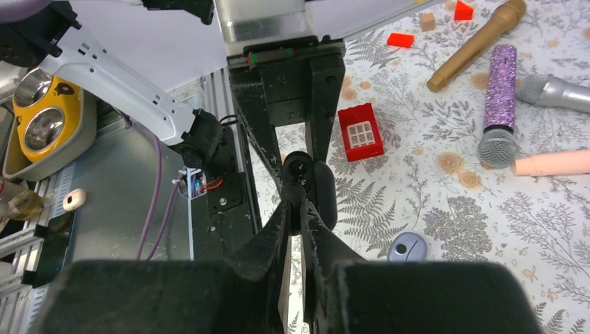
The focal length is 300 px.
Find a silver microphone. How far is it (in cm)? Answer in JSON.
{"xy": [545, 90], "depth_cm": 45.4}
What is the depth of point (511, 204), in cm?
43.3
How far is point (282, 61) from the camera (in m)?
0.192
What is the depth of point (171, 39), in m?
0.704
